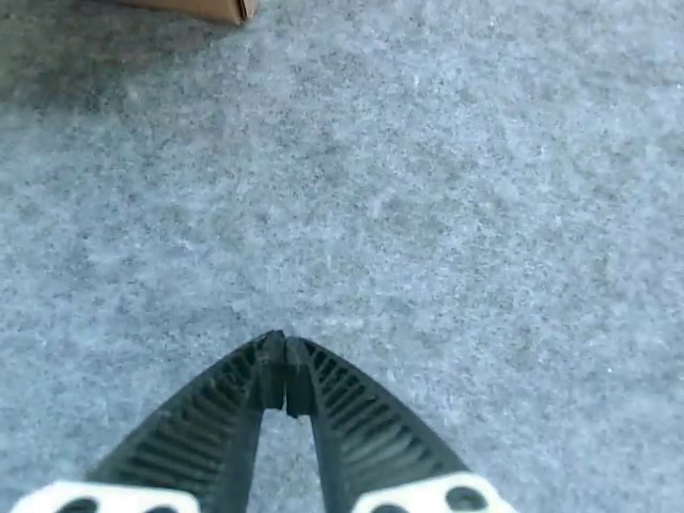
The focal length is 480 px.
I need the actual distance from point (x=459, y=190) to point (x=25, y=45), not the on-screen one. A rough figure will do. Tell me briefly.
Answer: My estimate is 15 cm.
Compute the depth difference, point (x=25, y=45) minus point (x=221, y=420). A rough figure will do. Tell me briefly.
Answer: My estimate is 6 cm.
Depth to point (x=595, y=309), please. A rough figure will do. Tell me briefly.
Answer: I'd estimate 15 cm.
Along the viewing direction, how far away is point (x=50, y=378)? A rough figure will do. Tell me briefly.
Answer: Around 14 cm.
Roughly how far is point (x=153, y=238) from point (x=595, y=309) in the actual scene? A rough figure will do. Tell me briefly.
Answer: About 13 cm apart.
Tell me the distance from the camera to point (x=153, y=238). A rough figure will do. Tell me briefly.
Answer: 15 cm, roughly.
What is the depth value of point (x=385, y=257)? A rough figure will do. Tell me briefly.
Answer: Maybe 15 cm.
camera to point (x=459, y=190) distance pls
A rough figure will do. Tell me briefly.
Answer: It's about 15 cm away.
